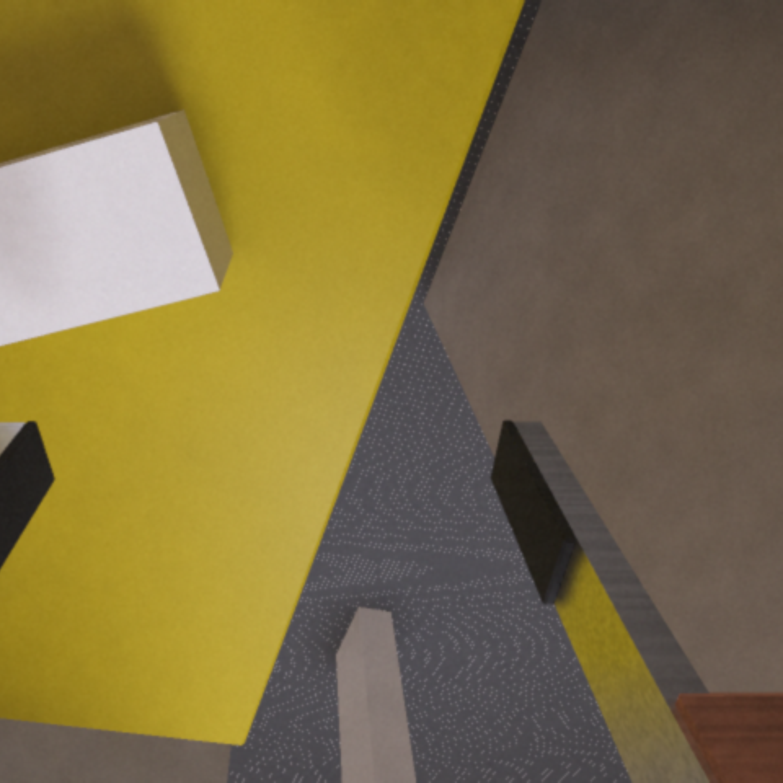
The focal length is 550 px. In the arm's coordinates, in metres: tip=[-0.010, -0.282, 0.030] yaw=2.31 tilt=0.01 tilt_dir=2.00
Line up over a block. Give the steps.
Block: pixel (80, 230)
Going straight down, the gripper lands at: (284, 322)
Error right in the image ≈ -0.050 m
Error up in the image ≈ 0.042 m
Image right, in the arm's axes = (cos(yaw), sin(yaw)) = (cos(2.31), sin(2.31)) = (-0.674, 0.739)
Image up, in the arm's axes = (-sin(yaw), cos(yaw)) = (-0.739, -0.674)
Move = error right · image right + error up · image up = -0.050 · (-0.674, 0.739) + 0.042 · (-0.739, -0.674) = (0.003, -0.065) m
New position = tip + move = (-0.010, -0.282) + (0.003, -0.065) = (-0.007, -0.347) m
Length of the move = √(0.003² + (-0.065)²) = 0.065 m
Lined up already (within 0.02 m)? 0.065 ≥ 0.02, so no
